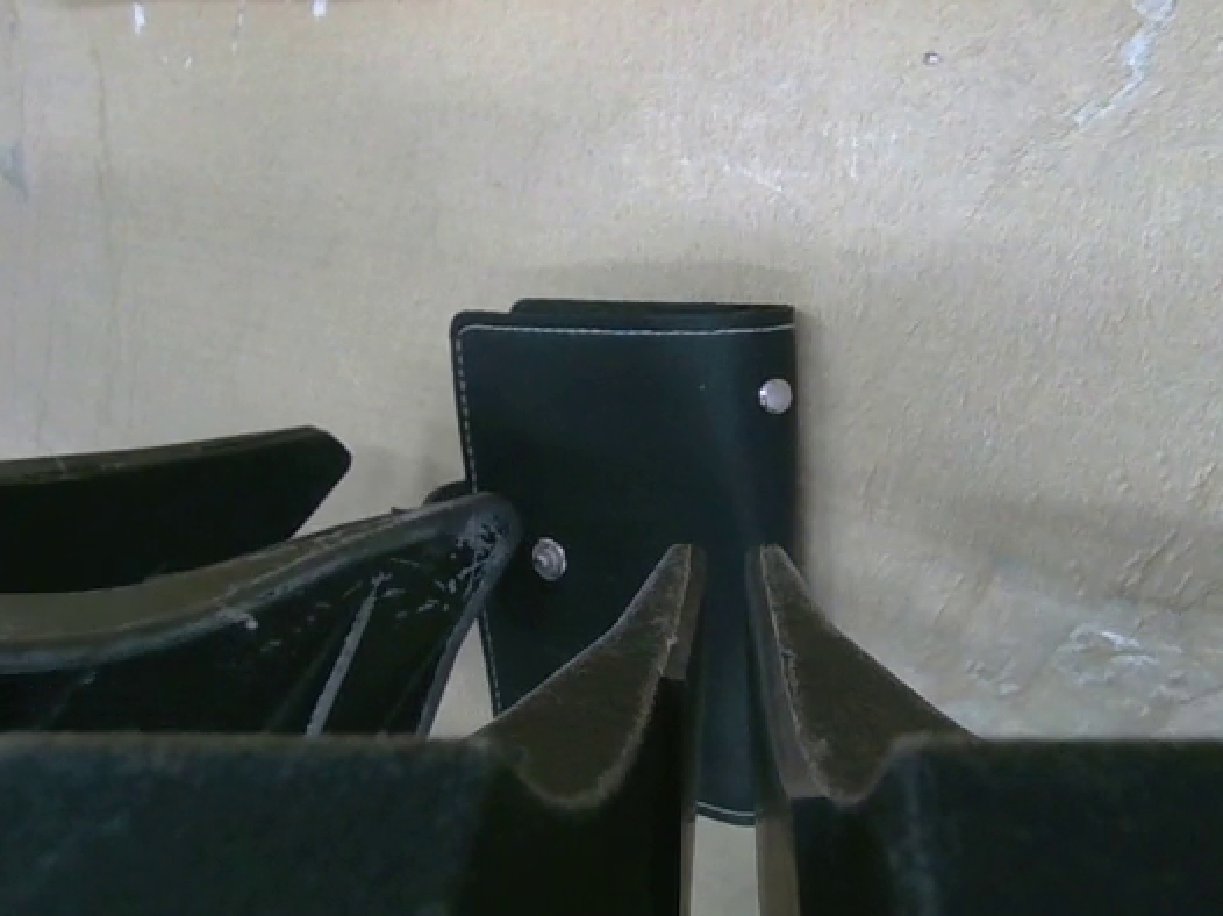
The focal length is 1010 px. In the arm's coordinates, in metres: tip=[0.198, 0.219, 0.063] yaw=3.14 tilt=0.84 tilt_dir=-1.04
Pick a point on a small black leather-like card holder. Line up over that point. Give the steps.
Small black leather-like card holder: pixel (624, 398)
Where the gripper would land: (867, 491)
Offset right in the picture ≈ -0.046 m
Offset up in the picture ≈ 0.017 m
Picture right, in the arm's axes = (cos(yaw), sin(yaw)) = (cos(3.14), sin(3.14)) = (-1.000, 0.002)
Picture up, in the arm's axes = (-sin(yaw), cos(yaw)) = (-0.002, -1.000)
Move = offset right × picture right + offset up × picture up = -0.046 × (-1.000, 0.002) + 0.017 × (-0.002, -1.000) = (0.046, -0.017) m
Target = tip + move = (0.198, 0.219) + (0.046, -0.017) = (0.244, 0.202) m
Distance to move = √(0.046² + (-0.017)²) = 0.049 m
Lined up before the move (within 0.02 m)? 0.049 ≥ 0.02, so no
